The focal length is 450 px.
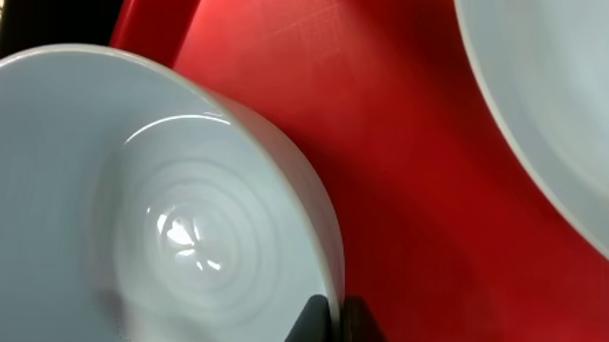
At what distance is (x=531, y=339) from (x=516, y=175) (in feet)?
0.143

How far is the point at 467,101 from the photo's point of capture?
0.380ft

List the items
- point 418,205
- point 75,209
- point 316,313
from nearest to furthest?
point 316,313 → point 418,205 → point 75,209

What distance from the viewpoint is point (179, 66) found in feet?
0.513

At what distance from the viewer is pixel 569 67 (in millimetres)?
102

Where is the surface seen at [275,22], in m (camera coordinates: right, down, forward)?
(-0.009, -0.047, 0.139)

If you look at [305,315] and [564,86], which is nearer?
[305,315]

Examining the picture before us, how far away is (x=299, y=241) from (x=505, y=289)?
5.8 centimetres

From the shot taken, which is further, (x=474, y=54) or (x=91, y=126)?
(x=91, y=126)

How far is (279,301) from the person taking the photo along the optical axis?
0.447 ft

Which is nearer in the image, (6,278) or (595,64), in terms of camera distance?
(595,64)

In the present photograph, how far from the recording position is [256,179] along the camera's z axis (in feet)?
0.432

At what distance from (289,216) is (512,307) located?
0.215ft

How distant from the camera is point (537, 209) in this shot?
0.363ft

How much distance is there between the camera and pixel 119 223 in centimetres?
14.9

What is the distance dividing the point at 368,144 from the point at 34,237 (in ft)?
0.340

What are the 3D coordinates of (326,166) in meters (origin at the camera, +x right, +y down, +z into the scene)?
(0.007, -0.002, 0.135)

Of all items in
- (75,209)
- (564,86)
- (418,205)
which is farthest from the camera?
(75,209)

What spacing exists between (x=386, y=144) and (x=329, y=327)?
0.061 meters

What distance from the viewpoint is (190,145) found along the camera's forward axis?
0.448 ft

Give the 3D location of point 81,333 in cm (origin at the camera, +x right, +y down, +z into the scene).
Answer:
(-6.8, 5.0, 14.2)

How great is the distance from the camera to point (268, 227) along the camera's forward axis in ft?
0.438

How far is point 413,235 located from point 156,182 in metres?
0.081
